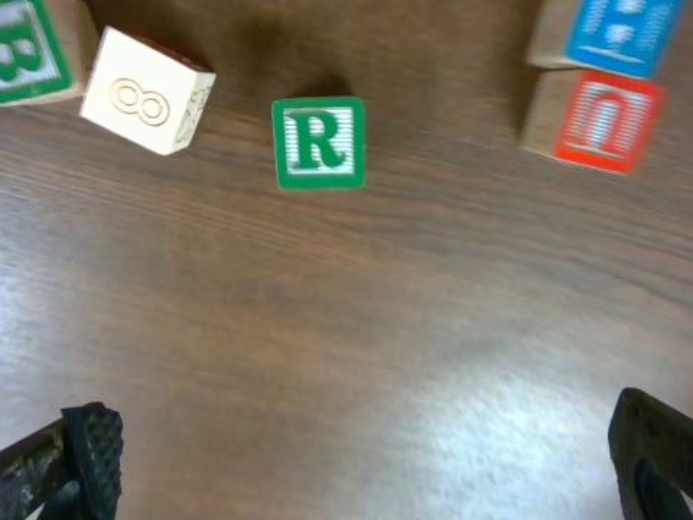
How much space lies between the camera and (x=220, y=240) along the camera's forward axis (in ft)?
0.663

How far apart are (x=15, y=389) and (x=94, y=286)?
7.2cm

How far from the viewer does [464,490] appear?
25.5 cm

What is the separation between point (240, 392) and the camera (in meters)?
0.229

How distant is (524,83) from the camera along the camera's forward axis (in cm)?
18.3

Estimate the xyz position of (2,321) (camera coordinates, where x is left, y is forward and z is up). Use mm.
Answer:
(157, 213, -28)

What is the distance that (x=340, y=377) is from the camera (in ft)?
0.748

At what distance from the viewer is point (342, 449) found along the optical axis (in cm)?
24.3

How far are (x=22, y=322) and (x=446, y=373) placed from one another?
0.653ft

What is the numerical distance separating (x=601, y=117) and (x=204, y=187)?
5.95 inches

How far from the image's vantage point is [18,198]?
19.4 cm

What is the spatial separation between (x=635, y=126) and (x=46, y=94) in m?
0.198

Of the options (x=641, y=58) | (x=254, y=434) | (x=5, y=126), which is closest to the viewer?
(x=641, y=58)

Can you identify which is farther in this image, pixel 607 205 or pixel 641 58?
pixel 607 205

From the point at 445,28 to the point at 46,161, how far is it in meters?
0.165

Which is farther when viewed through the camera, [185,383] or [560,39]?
[185,383]

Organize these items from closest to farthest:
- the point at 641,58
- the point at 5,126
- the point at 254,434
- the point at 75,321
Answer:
1. the point at 641,58
2. the point at 5,126
3. the point at 75,321
4. the point at 254,434

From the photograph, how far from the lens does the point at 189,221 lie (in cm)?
19.9

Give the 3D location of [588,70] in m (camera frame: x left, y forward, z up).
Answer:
(-0.080, 0.154, 0.063)

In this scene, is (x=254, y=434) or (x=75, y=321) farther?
(x=254, y=434)

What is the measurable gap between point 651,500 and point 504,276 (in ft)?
0.454

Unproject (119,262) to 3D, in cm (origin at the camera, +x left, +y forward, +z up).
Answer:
(9.9, 20.4, -0.1)

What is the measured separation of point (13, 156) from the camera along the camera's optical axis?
18.8 cm
